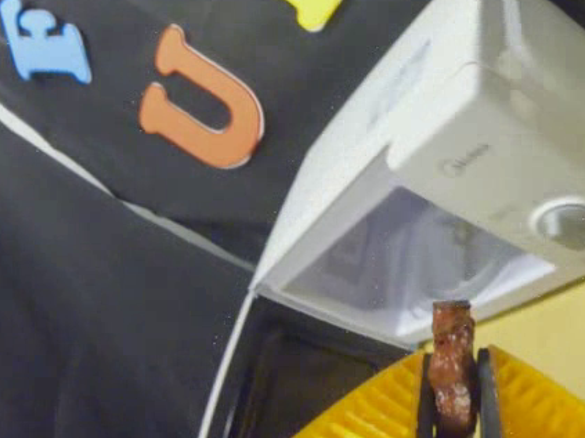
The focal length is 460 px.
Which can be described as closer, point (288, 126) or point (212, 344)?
point (288, 126)

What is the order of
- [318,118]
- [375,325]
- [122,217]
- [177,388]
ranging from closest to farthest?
[375,325]
[318,118]
[122,217]
[177,388]

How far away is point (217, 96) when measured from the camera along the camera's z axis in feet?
2.656

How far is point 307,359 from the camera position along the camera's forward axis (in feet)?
1.615

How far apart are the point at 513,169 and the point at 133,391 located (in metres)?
1.294

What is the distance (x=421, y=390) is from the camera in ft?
0.378

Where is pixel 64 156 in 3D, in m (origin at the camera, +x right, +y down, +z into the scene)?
(-0.567, -0.144, 0.959)

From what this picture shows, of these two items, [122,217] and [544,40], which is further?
[122,217]

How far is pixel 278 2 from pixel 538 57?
538 mm

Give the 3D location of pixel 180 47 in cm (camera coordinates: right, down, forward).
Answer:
(-23.3, -34.8, 76.6)

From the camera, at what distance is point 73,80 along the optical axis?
86.8 centimetres

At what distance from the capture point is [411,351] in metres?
0.523

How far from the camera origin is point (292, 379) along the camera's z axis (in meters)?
0.479

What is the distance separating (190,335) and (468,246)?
0.783m

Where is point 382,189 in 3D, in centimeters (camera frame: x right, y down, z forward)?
(6.3, -2.3, 30.9)

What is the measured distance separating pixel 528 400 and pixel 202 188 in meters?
0.925

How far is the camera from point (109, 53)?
809mm

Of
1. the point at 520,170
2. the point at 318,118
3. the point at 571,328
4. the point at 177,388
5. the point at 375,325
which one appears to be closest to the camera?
the point at 520,170

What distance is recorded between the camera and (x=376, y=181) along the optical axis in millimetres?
304

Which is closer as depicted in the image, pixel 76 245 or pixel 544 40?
pixel 544 40

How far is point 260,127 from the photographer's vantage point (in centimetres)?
82.5

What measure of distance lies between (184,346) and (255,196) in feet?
1.555

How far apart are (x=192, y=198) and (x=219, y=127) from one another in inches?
8.82
